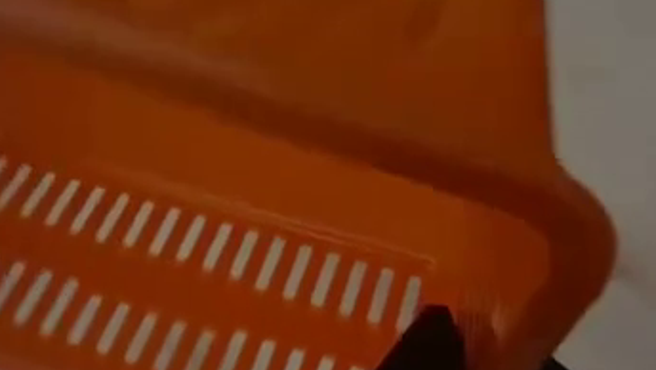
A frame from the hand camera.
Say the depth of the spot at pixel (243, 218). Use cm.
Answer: The spot at pixel (243, 218) sits about 19.2 cm away.
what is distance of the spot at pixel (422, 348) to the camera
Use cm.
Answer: Close to 8.4 cm.
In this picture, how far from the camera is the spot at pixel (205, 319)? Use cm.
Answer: 17.3 cm, roughly.
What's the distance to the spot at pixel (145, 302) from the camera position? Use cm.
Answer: It's roughly 17.6 cm from the lens.
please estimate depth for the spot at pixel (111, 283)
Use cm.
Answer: Roughly 17.9 cm from the viewpoint.
